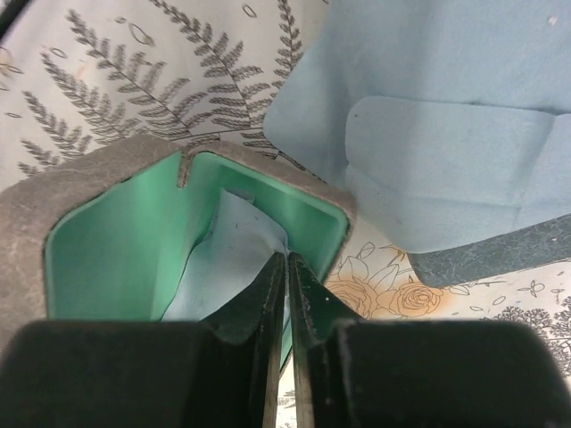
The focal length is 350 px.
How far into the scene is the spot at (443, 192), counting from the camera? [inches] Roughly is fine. ~4 in
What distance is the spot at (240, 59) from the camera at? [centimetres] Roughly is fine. ~13 cm
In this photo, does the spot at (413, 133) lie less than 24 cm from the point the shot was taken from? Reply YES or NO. YES
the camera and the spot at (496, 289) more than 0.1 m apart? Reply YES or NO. YES
